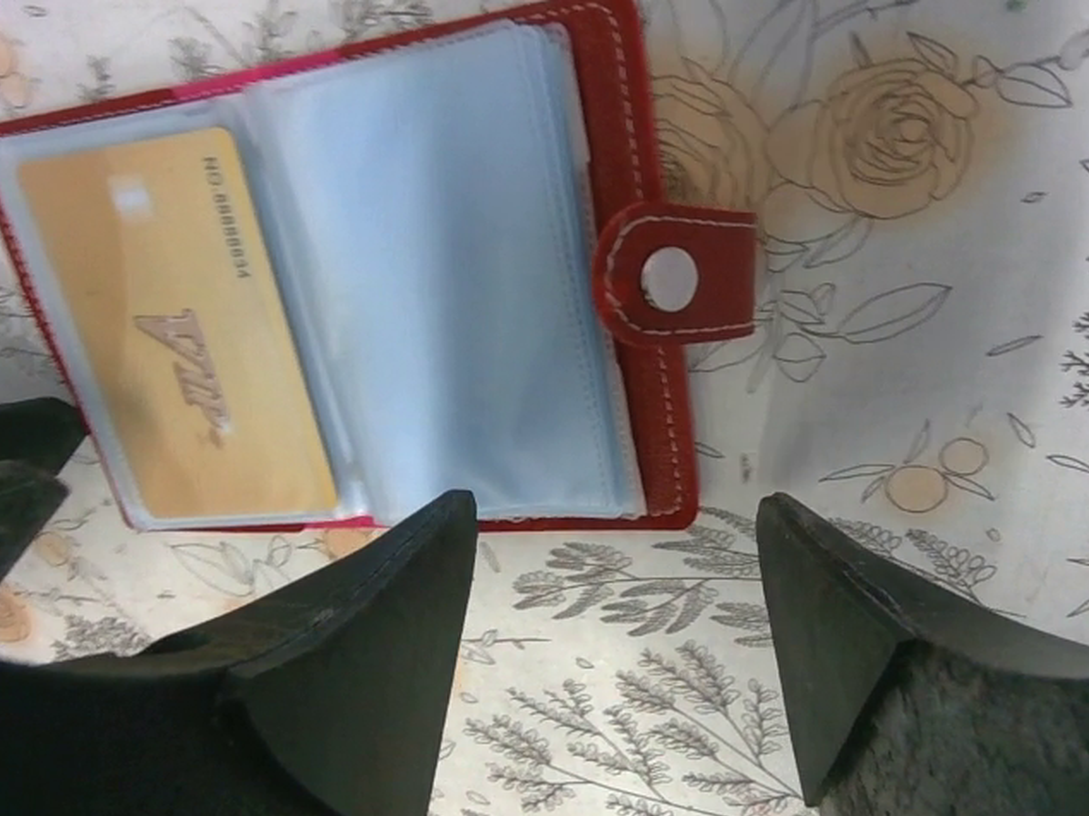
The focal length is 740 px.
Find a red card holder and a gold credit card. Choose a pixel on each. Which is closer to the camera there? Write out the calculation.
Red card holder: pixel (645, 223), depth ~ 12.0 cm
Gold credit card: pixel (144, 218), depth ~ 16.0 cm
Comparison: 12.0 < 16.0
Closer: red card holder
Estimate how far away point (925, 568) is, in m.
0.15
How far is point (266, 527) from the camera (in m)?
0.19
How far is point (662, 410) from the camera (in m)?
0.15
